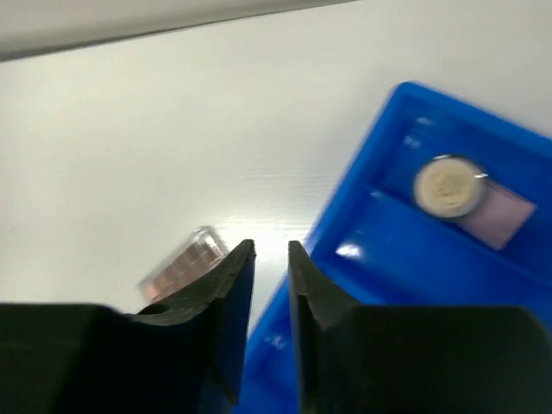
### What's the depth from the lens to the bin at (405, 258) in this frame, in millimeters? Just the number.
343

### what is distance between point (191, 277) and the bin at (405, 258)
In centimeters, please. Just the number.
25

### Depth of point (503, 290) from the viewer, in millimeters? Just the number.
311

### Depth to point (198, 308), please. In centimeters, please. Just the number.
8

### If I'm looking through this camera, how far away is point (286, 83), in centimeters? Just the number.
40

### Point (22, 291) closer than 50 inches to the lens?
Yes

